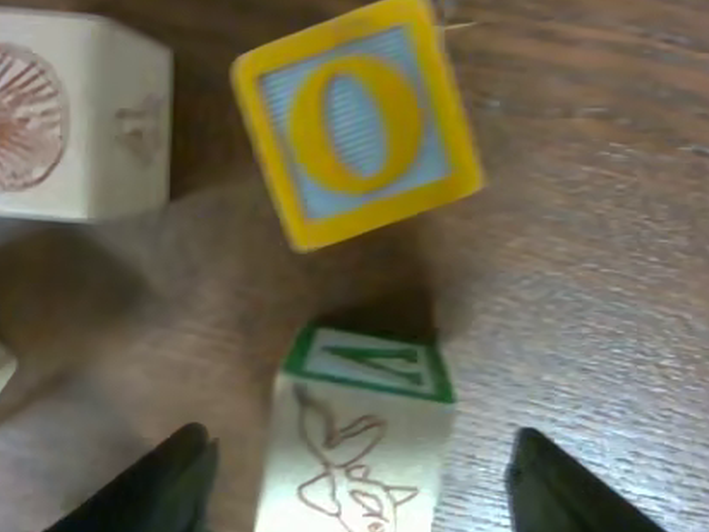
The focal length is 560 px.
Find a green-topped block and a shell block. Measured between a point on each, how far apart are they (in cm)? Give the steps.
Green-topped block: at (349, 433), depth: about 8.9 cm
Shell block: at (30, 110), depth: about 8.3 cm
Difference in the image plane: about 7.0 cm
Depth difference = 8.9 - 8.3 = 0.6 cm
Total distance = sqrt(difference in the image plane^2 + depth difference^2) = sqrt(7.0^2 + 0.6^2) = 7.0 cm
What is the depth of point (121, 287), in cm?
11.9
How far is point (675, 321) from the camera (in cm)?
11.6
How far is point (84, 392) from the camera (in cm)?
12.4
